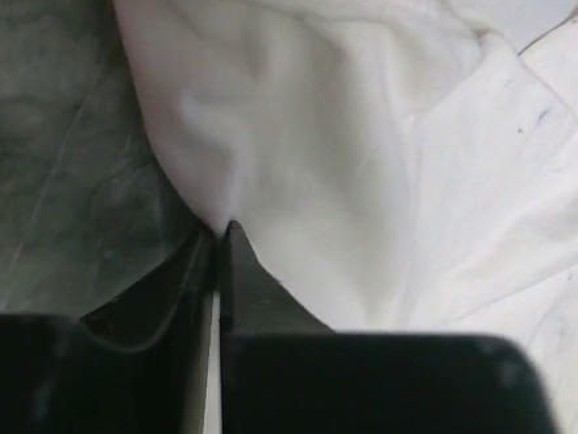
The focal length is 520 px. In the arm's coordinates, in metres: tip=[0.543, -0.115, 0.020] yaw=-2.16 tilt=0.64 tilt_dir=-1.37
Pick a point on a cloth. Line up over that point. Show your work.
Cloth: pixel (427, 133)
Going straight down, the gripper lands at: (212, 224)
Gap right in the image ≈ 0.072 m
Gap up in the image ≈ 0.020 m
Image right, in the arm's axes = (cos(yaw), sin(yaw)) = (cos(-2.16), sin(-2.16)) = (-0.556, -0.831)
Image up, in the arm's axes = (-sin(yaw), cos(yaw)) = (0.831, -0.556)
Move = gap right × image right + gap up × image up = 0.072 × (-0.556, -0.831) + 0.020 × (0.831, -0.556) = (-0.023, -0.071) m
New position = tip + move = (0.543, -0.115) + (-0.023, -0.071) = (0.520, -0.186) m
Length of the move = √((-0.023)² + (-0.071)²) = 0.075 m
Lined up to begin with (within 0.02 m)? 0.075 ≥ 0.02, so no
